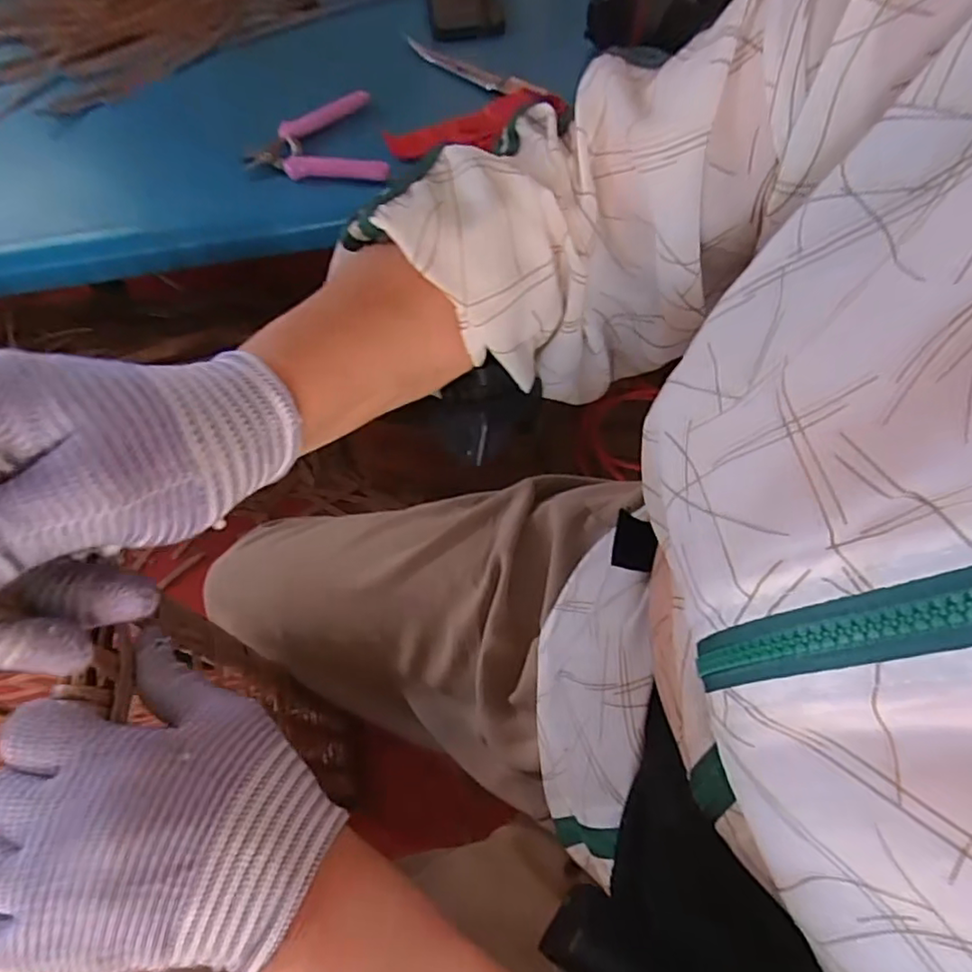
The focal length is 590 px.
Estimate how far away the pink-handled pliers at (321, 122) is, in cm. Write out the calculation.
Edges: (246, 163), (387, 164)
True size across the view: about 13.2 cm
Size in pixels = sqrt((387 - 246)^2 + (164 - 163)^2) = 141 px
Distance from the camera = focal length * true size / size in pixels = 590 * 13.2 / 141 = 55.2 cm
